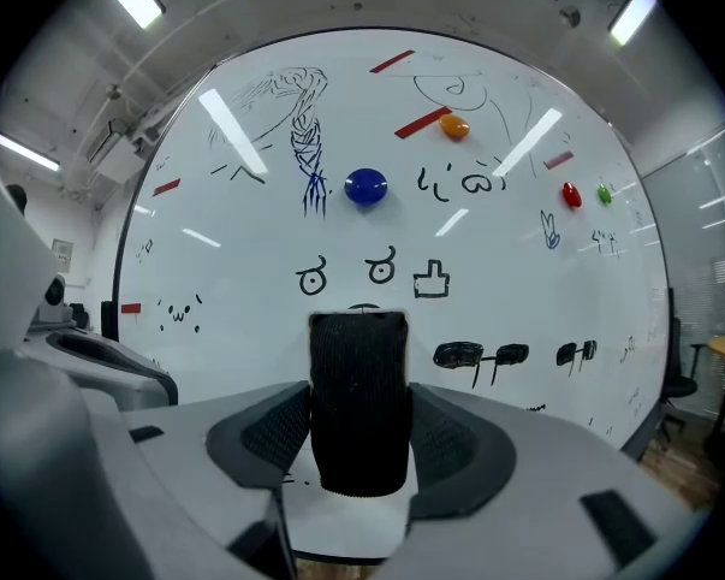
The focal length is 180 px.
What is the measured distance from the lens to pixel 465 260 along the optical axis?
4.61 inches

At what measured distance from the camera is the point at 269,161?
0.428 ft

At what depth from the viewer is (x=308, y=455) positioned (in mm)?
107

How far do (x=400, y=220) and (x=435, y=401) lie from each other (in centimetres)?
11.0

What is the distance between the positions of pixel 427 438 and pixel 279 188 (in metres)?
0.185

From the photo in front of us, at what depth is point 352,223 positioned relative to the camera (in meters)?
0.122

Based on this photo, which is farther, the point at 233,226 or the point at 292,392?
the point at 233,226

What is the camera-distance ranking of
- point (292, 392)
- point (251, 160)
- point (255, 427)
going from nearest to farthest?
point (255, 427)
point (292, 392)
point (251, 160)

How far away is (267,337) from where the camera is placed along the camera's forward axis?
0.378ft

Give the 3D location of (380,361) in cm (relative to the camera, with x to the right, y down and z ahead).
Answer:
(0.8, 3.2, 7.8)

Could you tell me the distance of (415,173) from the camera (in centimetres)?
12.5

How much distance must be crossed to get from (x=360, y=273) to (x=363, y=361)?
0.058 meters

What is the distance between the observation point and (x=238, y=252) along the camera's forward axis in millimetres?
122

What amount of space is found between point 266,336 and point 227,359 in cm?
4.1

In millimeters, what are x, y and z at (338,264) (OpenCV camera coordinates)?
(-16, -17, 119)

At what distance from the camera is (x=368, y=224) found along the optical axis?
12.1 centimetres

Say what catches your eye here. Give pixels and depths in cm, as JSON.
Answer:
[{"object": "eraser", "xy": [358, 373], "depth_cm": 7.9}, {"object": "whiteboard", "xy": [249, 217], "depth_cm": 12.5}]

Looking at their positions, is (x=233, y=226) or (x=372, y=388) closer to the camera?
(x=372, y=388)
